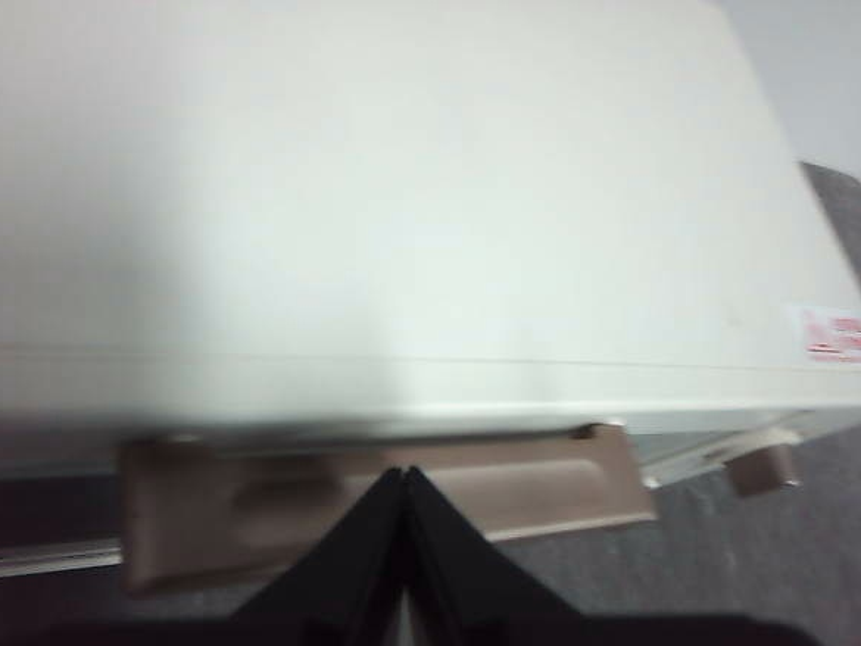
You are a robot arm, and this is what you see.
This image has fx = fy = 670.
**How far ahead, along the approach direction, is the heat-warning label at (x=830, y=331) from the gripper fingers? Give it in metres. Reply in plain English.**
About 0.120 m.

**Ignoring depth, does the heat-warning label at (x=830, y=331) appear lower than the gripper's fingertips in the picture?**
No.

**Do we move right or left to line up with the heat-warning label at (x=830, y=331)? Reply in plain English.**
Right!

